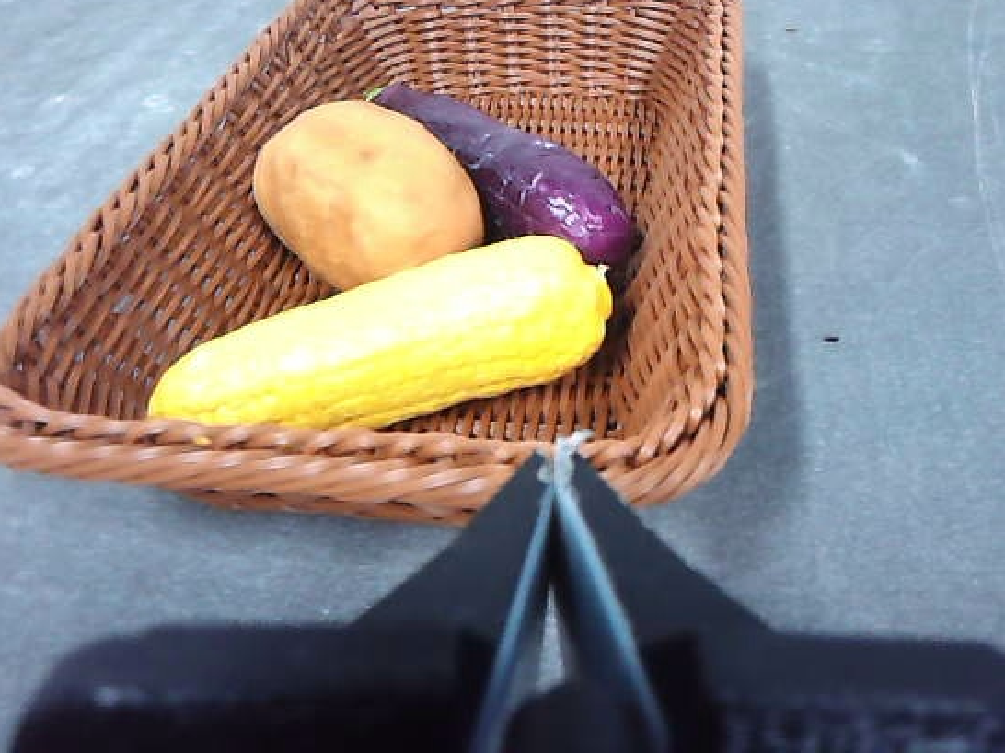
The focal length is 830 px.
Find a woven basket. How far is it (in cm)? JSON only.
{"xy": [606, 54], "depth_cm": 38.2}
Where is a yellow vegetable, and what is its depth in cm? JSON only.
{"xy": [496, 319], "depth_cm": 22.7}
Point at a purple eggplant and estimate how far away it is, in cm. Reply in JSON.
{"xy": [536, 186], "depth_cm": 26.8}
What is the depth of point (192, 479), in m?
0.18
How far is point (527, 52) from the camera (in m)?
0.39
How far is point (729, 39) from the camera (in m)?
0.30
